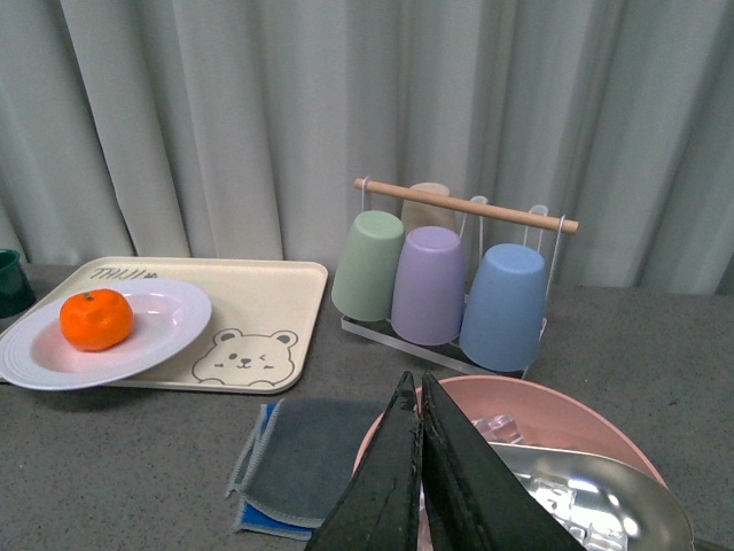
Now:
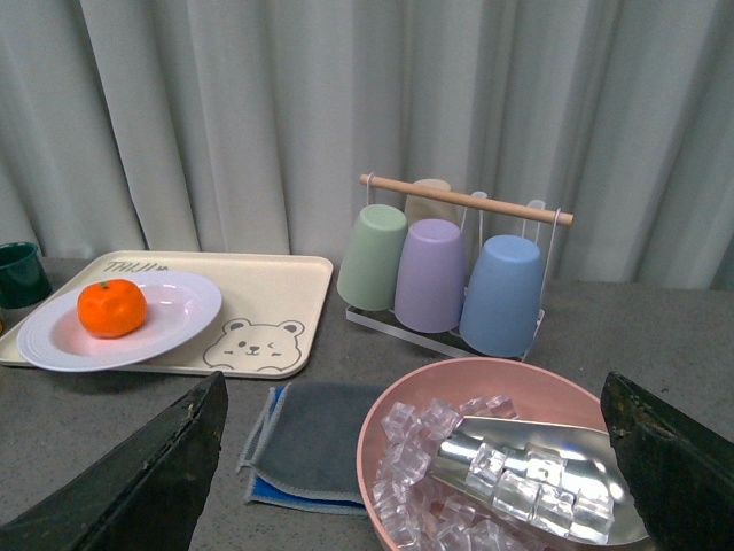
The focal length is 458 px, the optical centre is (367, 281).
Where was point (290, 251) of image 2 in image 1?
[283, 257]
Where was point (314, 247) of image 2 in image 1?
[308, 252]
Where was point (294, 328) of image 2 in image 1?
[287, 339]
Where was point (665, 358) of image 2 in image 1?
[672, 368]
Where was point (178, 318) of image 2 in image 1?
[166, 329]
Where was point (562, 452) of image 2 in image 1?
[571, 481]
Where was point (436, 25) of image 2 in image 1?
[433, 22]
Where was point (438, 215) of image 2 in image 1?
[437, 221]
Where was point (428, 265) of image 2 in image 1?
[426, 276]
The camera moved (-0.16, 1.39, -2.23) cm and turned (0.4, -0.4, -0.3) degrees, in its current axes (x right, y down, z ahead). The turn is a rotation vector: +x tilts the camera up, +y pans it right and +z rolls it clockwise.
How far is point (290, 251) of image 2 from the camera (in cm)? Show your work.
Same point in image 1: (283, 257)
Lens distortion: small
Without the rotation = (283, 257) rotated by (-0.4, 0.4, 0.3) degrees = (286, 260)
Shift in y = 260 − 251 = 9 px, too small to triangulate
Estimated depth ≈ 74.2 cm
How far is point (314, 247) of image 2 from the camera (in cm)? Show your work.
Same point in image 1: (308, 252)
Lens distortion: small
Without the rotation = (308, 252) rotated by (-0.4, 0.4, 0.3) degrees = (311, 255)
Shift in y = 255 − 247 = 8 px, too small to triangulate
Estimated depth ≈ 73.0 cm
